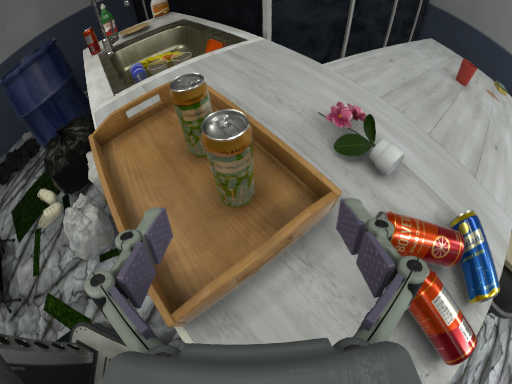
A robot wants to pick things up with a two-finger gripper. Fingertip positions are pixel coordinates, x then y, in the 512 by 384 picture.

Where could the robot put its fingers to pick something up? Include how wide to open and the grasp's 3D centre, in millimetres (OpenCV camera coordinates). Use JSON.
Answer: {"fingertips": [[320, 119], [355, 130]], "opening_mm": 68, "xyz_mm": [149, -122, 388]}

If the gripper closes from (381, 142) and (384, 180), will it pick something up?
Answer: Yes

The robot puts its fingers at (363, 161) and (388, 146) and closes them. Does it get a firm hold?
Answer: Yes

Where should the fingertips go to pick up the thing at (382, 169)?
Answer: [[370, 142], [396, 180]]

